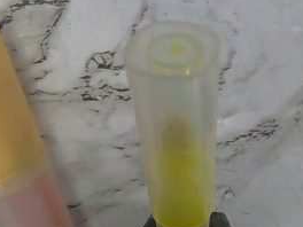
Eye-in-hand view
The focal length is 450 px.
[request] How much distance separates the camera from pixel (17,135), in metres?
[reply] Close to 0.133 metres.
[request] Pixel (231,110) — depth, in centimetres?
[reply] Estimated at 15.7 centimetres.
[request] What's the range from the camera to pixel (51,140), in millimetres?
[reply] It's 150 millimetres away.
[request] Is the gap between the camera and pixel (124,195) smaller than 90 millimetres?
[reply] nope
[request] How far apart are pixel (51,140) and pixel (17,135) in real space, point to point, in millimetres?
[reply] Straight line: 18 millimetres.
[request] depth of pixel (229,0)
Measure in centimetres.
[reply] It's roughly 14.8 centimetres from the lens.
